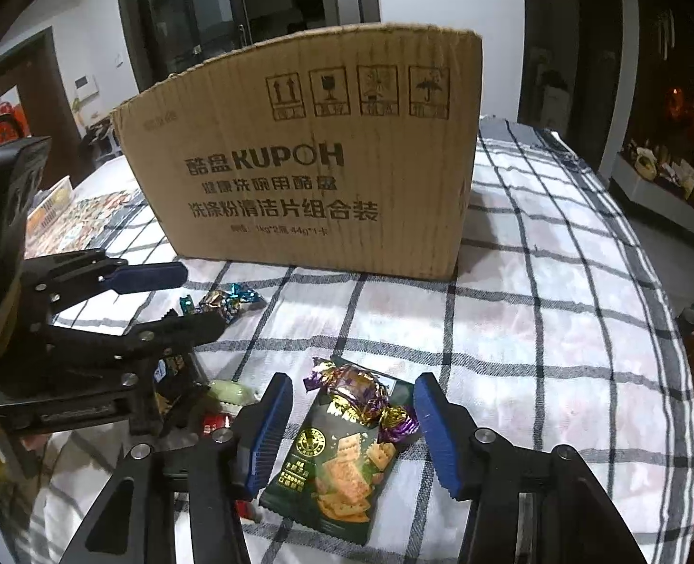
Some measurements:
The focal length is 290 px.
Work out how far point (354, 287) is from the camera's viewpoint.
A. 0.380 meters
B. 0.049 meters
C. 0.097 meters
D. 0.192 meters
D.

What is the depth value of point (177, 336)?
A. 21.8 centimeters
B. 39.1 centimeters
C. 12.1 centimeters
C.

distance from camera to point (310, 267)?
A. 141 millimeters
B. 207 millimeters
B.

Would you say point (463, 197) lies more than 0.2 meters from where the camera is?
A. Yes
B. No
B.

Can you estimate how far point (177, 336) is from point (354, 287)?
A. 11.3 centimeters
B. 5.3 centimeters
A.

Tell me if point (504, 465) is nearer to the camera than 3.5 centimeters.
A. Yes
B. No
B.

